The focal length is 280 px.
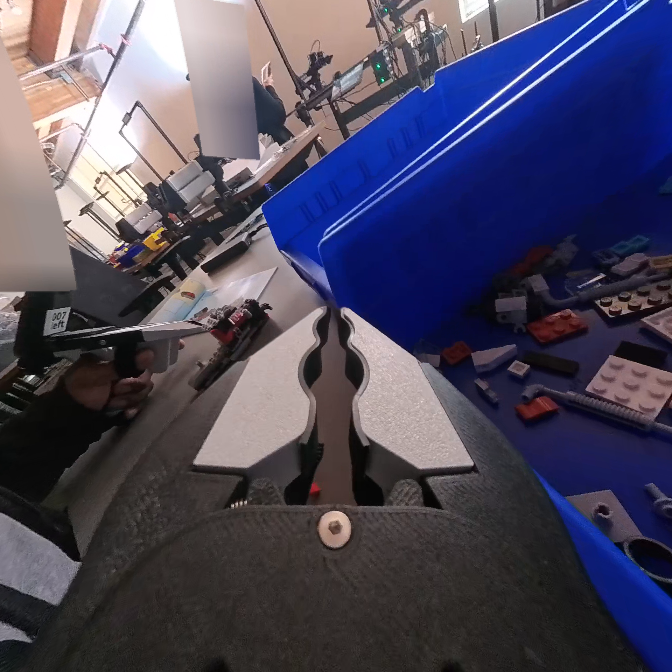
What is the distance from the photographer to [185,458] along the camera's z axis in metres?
0.065

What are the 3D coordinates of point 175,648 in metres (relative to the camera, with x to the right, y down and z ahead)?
(-0.022, 0.042, 0.038)

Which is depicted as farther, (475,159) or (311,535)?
(475,159)

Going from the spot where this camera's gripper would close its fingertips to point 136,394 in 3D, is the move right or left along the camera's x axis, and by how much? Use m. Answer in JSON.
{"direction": "left", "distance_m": 0.254}

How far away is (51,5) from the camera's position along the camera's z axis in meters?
3.512

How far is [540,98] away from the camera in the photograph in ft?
0.528

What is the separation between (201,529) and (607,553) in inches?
3.81

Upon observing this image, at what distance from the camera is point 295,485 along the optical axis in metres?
0.183

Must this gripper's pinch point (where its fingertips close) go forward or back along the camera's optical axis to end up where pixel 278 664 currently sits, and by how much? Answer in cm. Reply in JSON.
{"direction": "back", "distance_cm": 11.6}

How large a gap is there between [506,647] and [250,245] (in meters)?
0.694

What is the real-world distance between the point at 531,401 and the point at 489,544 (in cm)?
11.8

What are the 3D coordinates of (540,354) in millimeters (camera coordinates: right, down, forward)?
(114, 10, 157)

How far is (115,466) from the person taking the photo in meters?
0.311

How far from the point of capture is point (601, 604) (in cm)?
4.6

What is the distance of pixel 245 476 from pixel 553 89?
0.245 metres

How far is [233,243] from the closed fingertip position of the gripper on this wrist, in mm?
583

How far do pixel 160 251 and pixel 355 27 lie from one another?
9.800ft

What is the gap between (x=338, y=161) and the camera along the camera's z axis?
34.6 centimetres

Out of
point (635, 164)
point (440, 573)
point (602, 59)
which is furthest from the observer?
point (635, 164)

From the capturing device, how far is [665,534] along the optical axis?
98mm

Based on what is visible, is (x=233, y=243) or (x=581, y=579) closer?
(x=581, y=579)

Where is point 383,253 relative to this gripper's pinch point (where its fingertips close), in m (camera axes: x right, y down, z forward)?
(0.031, -0.035, 0.019)

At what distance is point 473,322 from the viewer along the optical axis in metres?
0.198

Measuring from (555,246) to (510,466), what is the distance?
217mm

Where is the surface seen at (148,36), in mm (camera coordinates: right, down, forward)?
(-2508, -4006, 3772)

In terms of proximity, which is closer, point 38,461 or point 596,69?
point 596,69

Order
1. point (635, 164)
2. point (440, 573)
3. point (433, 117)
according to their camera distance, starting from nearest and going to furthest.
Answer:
point (440, 573)
point (635, 164)
point (433, 117)
